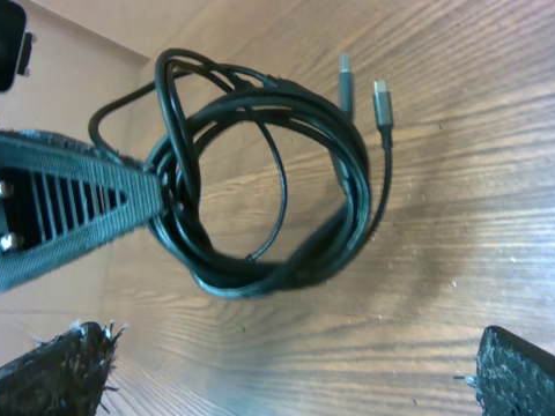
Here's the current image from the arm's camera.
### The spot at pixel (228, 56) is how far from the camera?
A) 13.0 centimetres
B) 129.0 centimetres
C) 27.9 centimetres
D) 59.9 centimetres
D)

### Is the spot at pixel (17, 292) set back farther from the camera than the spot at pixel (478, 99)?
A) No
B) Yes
B)

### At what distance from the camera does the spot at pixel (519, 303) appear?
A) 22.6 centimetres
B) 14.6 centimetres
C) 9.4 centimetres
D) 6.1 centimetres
A)

